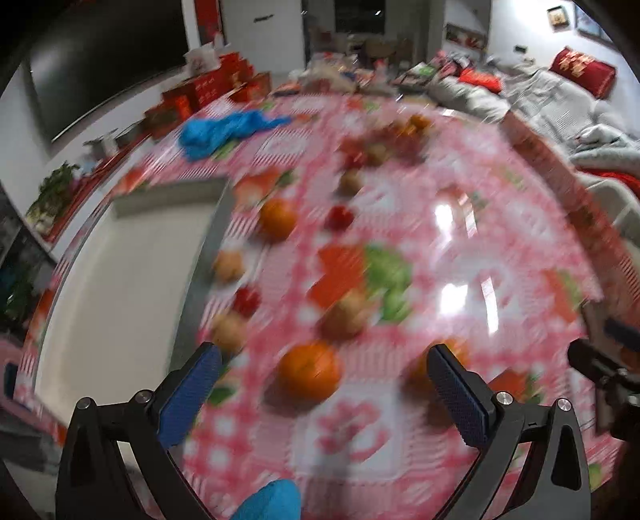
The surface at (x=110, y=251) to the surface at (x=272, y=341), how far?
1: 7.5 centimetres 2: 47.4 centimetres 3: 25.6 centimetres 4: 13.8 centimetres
3

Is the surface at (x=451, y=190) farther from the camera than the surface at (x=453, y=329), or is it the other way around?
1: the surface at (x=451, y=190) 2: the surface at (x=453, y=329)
1

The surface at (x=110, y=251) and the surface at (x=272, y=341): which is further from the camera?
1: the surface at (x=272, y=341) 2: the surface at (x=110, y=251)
2

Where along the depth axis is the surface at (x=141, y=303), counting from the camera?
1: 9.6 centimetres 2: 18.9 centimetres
2

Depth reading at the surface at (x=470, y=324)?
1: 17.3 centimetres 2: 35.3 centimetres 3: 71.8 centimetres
1

